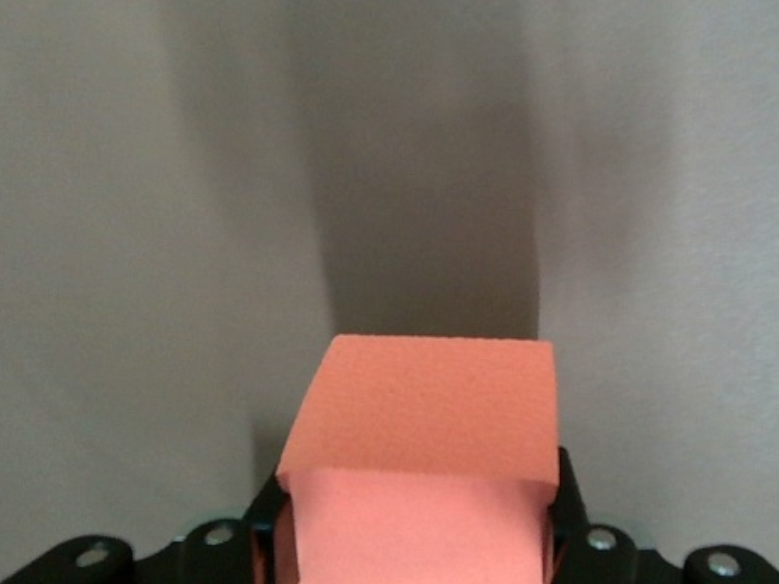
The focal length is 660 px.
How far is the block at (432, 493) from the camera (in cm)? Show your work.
Physical span ~ 5.4 cm
Edge pixels: (288, 493), (555, 493)
Apparent span = 555 - 288 = 267 px
Depth = focal length * physical span / apparent span = 660 * 5.4 / 267 = 13.3 cm
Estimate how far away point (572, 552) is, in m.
0.113
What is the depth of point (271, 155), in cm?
20.7
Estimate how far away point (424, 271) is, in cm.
20.5
